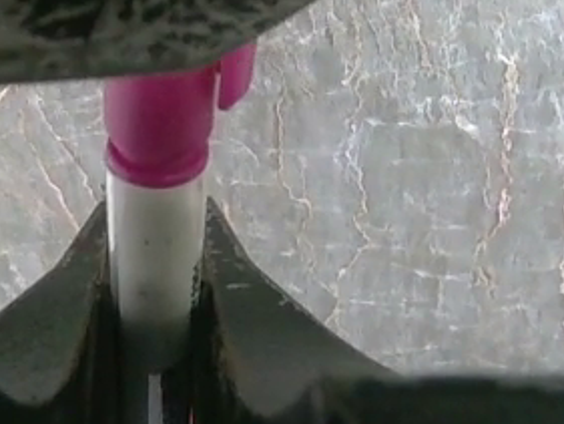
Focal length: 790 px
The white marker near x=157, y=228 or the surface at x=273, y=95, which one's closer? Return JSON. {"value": "white marker near x=157, y=228"}
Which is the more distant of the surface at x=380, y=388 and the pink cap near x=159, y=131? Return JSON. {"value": "pink cap near x=159, y=131"}
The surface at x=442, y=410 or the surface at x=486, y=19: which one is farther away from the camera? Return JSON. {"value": "surface at x=486, y=19"}
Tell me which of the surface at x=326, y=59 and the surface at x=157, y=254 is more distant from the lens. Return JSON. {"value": "surface at x=326, y=59"}
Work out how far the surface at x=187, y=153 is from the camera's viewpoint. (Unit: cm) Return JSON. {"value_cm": 7.7}
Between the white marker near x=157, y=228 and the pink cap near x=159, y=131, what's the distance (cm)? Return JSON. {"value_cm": 1.4}
